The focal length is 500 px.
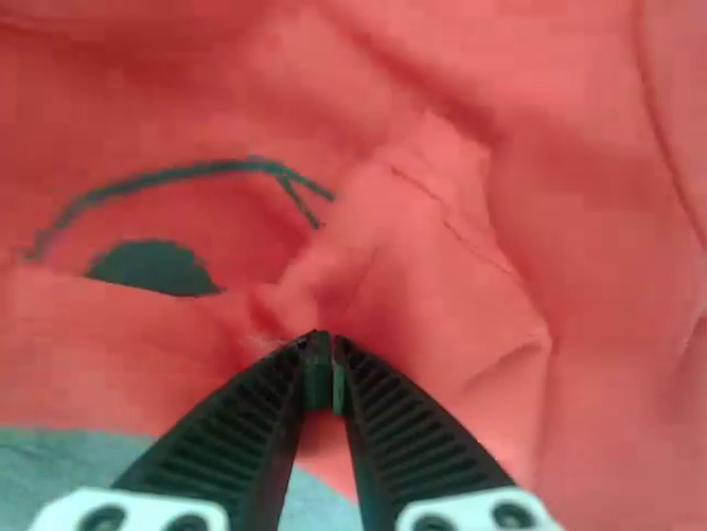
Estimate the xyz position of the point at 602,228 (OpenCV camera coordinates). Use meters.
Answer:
(0.067, -0.010, 0.135)

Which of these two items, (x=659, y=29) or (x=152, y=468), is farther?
(x=659, y=29)

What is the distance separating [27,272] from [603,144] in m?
0.154

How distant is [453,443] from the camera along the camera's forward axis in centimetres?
8.9

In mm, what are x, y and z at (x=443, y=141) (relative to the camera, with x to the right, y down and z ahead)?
(23, -31, 125)

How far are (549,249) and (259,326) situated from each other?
0.083m

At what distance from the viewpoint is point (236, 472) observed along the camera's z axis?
8.2cm

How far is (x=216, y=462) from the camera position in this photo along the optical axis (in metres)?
0.083

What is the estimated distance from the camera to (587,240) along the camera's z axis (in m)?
0.136

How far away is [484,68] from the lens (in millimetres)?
116

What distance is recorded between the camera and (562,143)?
0.405 feet

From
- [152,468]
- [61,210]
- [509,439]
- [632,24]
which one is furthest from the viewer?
[509,439]

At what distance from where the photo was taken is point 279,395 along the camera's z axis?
10.3 cm

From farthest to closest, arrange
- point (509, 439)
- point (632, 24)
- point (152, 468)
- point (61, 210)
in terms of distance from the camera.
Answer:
point (509, 439)
point (61, 210)
point (632, 24)
point (152, 468)

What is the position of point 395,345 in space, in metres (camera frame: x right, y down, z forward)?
(0.011, 0.021, 0.131)

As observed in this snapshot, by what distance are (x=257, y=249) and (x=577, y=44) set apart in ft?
0.308

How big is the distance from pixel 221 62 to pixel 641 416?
16.5 centimetres

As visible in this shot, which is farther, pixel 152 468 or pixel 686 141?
pixel 686 141

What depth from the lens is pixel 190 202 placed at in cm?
13.3

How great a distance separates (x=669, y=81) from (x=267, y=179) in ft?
0.329

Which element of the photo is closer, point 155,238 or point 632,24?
point 632,24

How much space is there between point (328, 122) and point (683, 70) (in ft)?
0.279

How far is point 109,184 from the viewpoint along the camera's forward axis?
0.429 ft
